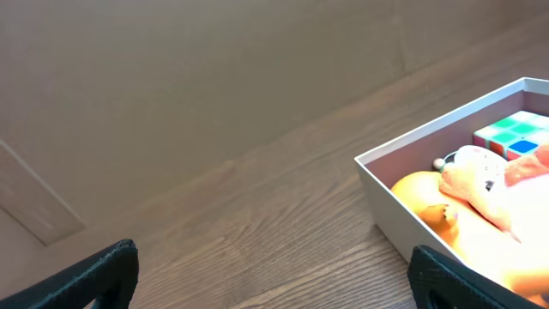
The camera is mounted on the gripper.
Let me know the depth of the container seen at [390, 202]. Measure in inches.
8.8
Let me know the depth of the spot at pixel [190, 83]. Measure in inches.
21.8
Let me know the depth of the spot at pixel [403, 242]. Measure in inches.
9.5
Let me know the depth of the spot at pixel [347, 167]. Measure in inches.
16.8
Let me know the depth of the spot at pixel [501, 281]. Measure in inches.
6.8
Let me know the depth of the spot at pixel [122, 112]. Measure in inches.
21.8
